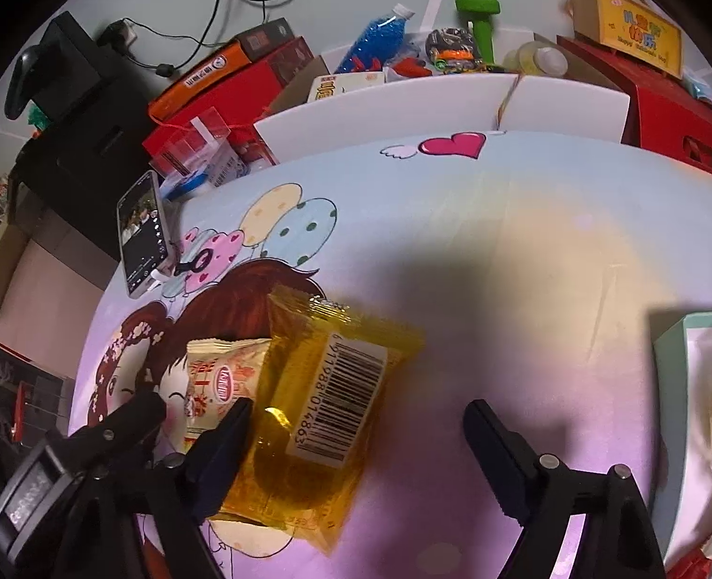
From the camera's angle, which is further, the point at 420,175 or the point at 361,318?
the point at 420,175

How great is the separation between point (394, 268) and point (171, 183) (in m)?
0.410

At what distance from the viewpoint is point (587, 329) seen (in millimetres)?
108

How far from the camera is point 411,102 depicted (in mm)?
230

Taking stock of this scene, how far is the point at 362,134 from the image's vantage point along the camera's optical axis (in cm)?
26.8

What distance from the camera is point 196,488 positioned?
56mm

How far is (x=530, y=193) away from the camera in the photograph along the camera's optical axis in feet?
0.514

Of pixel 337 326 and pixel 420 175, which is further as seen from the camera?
pixel 420 175

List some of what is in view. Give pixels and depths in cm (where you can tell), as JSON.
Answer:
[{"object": "cream packet", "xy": [222, 379], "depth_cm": 12.3}, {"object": "yellow transparent snack packet", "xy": [335, 412]}, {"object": "teal tray", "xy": [668, 355]}, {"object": "cartoon-printed cloth", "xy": [518, 252], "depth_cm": 14.0}]

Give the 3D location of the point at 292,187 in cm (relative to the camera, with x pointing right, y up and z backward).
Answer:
(-5.4, 8.8, -23.5)

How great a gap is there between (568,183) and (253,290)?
0.232 m

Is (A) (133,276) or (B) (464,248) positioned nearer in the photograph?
(B) (464,248)

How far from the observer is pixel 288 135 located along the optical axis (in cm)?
28.4

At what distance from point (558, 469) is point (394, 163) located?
21.4 centimetres

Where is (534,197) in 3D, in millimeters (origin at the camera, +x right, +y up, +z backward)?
(113, 62, -154)

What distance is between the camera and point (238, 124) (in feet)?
1.251

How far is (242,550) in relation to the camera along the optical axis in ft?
0.334

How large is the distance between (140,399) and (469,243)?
0.629 feet
